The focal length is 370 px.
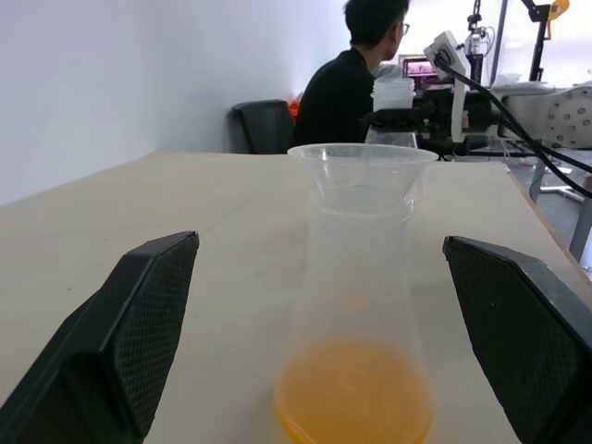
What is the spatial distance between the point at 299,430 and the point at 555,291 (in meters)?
0.161

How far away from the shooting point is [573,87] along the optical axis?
1.069 ft

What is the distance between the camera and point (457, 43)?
37.5cm

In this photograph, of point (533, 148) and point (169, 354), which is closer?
point (169, 354)

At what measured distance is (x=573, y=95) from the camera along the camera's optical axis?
1.055 feet

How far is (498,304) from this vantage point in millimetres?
76

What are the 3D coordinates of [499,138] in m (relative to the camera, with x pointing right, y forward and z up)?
(0.209, 0.369, 0.087)

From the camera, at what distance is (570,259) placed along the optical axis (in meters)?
0.365

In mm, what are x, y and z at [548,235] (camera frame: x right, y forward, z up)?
(292, 417, -14)

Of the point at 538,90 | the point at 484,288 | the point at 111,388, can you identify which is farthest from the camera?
the point at 538,90

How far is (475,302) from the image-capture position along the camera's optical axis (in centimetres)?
8.4

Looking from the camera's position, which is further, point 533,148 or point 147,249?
point 533,148

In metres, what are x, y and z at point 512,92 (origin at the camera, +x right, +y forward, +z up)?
(0.212, 0.352, 0.129)

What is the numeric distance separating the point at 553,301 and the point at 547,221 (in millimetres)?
474

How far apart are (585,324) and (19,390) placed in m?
0.088

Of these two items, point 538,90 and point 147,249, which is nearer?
point 147,249

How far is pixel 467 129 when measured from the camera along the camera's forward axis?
1.224ft

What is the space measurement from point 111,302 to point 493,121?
39.7 cm

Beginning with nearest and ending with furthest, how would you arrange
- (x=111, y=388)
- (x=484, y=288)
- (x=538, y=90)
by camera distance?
(x=111, y=388) < (x=484, y=288) < (x=538, y=90)

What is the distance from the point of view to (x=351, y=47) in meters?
1.053

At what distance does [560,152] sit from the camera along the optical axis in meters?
0.346

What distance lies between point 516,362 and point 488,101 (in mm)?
357

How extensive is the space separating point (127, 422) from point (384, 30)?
3.771 feet
